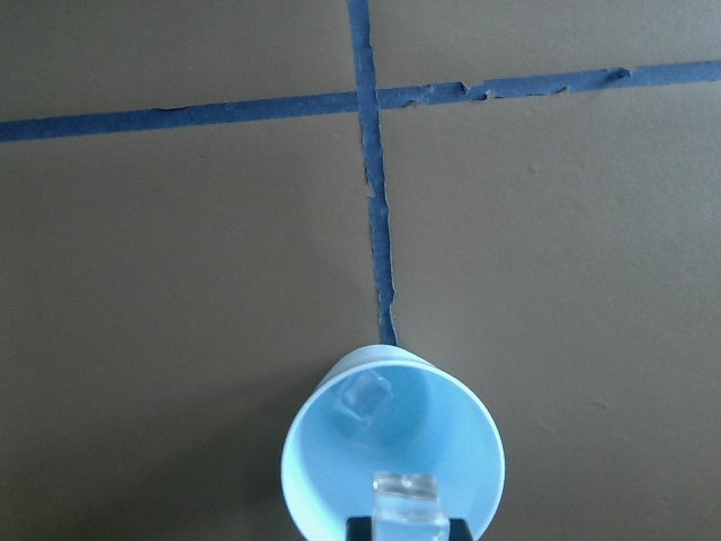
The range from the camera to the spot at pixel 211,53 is 25.2 centimetres.
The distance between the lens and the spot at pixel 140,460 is 25.9 centimetres.
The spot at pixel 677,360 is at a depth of 26.7 centimetres.
